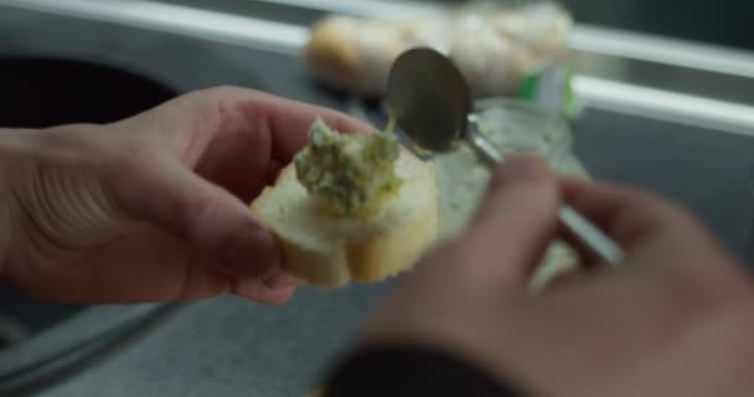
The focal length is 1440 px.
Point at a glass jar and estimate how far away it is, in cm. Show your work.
Pixel: (526, 132)
Edge pixels: (474, 106), (583, 170)
Apparent size = √((583 − 474)² + (170 − 106)²) = 126 px
True size ≈ 7.8 cm
Depth = focal length × true size ÷ apparent size = 1440 × 7.8 ÷ 126 = 89.1 cm
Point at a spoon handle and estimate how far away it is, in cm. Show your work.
Pixel: (564, 212)
Edge pixels: (468, 134), (620, 262)
Apparent size = √((620 − 468)² + (262 − 134)²) = 199 px
True size ≈ 7.1 cm
Depth = focal length × true size ÷ apparent size = 1440 × 7.1 ÷ 199 = 51.4 cm
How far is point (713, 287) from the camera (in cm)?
47.4
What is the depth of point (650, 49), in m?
1.00
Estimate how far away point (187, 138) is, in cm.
69.8
